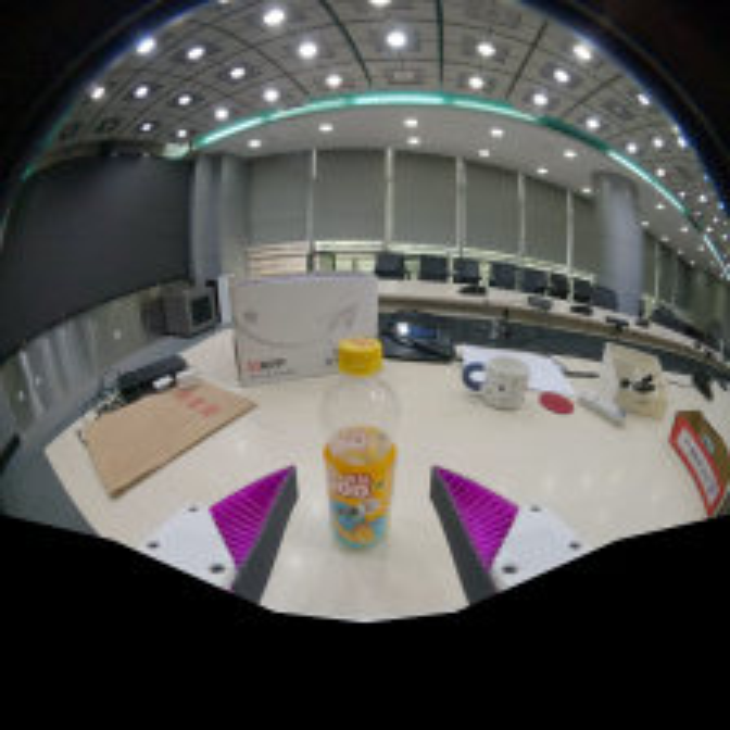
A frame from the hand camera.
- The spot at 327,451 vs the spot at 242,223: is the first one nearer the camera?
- yes
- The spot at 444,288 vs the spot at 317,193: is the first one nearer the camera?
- yes
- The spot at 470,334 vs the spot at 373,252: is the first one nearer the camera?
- yes
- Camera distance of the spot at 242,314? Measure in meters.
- 0.52 metres
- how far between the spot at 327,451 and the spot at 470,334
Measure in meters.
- 1.99 metres
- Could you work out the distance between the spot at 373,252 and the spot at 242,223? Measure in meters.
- 2.48 metres
